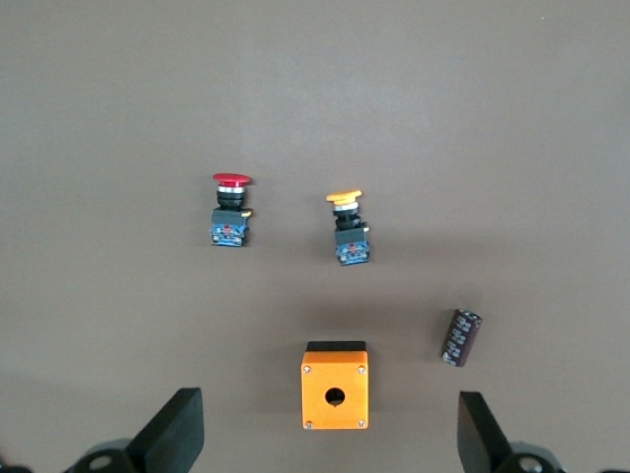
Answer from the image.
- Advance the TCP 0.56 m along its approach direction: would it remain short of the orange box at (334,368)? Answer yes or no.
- No
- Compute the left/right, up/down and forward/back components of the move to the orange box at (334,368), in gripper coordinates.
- 0.018 m to the left, 0.109 m down and 0.292 m forward
